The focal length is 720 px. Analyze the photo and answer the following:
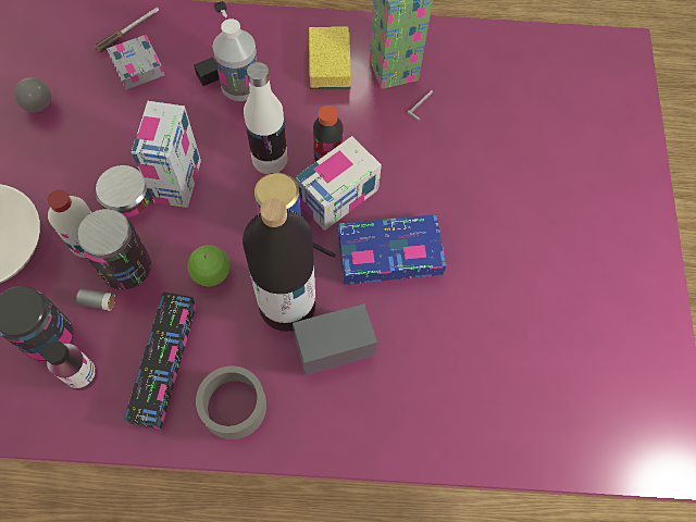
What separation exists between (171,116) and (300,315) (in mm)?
352

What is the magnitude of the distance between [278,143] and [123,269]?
0.309m

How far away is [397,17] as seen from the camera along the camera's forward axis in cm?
113.3

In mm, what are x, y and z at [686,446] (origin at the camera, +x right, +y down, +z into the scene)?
(491, 269, 1044)

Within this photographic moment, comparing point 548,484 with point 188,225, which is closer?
point 548,484

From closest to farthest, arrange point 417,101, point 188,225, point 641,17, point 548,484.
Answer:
point 548,484, point 188,225, point 417,101, point 641,17

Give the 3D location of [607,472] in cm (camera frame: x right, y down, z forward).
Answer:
(36.9, 30.1, 102.6)

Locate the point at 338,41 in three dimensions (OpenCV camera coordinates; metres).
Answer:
(-0.016, -0.390, 1.283)

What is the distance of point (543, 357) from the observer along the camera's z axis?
109.3cm

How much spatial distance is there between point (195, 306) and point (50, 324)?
0.681ft

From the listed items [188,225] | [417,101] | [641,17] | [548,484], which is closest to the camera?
[548,484]

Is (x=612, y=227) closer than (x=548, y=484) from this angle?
No

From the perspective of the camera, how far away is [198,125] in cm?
124.9

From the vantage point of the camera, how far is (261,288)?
3.155 feet

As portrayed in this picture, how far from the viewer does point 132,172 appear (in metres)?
1.167

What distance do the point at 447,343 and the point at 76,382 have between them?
0.543m

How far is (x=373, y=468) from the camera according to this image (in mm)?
1020

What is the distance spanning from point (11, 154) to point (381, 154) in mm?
625

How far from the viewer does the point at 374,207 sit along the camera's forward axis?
3.910 ft

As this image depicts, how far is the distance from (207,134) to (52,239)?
12.12 inches

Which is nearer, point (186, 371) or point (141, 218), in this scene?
point (186, 371)

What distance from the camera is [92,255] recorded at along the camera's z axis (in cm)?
100.8

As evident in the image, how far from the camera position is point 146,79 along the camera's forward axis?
1.277 m
